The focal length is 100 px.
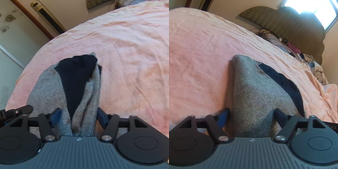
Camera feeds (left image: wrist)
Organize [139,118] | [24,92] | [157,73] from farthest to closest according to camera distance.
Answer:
[24,92], [157,73], [139,118]

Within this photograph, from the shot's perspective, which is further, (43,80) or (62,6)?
(62,6)

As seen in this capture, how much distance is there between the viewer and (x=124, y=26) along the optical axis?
0.263m

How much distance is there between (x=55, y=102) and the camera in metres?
0.162

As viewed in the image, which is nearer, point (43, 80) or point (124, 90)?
point (124, 90)

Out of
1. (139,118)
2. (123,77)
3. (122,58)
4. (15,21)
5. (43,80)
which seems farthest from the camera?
(15,21)

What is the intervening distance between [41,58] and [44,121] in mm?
545

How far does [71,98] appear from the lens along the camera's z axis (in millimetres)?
160

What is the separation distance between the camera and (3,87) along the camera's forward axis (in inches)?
26.23

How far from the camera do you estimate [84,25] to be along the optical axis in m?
0.482

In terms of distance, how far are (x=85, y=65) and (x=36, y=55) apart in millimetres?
630

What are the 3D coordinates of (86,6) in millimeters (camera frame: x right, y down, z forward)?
(44, -1016, 967)

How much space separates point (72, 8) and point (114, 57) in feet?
4.067

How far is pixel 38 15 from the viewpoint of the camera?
3.528 feet

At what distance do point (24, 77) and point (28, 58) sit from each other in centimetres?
64.9

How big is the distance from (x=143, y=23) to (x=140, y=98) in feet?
0.843

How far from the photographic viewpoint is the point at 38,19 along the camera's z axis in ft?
3.706

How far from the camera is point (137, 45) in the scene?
0.187 metres

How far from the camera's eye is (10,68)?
2.492ft

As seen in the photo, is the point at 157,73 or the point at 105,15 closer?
the point at 157,73

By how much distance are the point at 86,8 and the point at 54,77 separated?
49.51 inches

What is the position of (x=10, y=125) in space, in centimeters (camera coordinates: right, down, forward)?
(-6.3, 3.5, 5.9)

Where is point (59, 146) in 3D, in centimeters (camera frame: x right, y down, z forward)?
(-1.4, 3.7, 4.8)
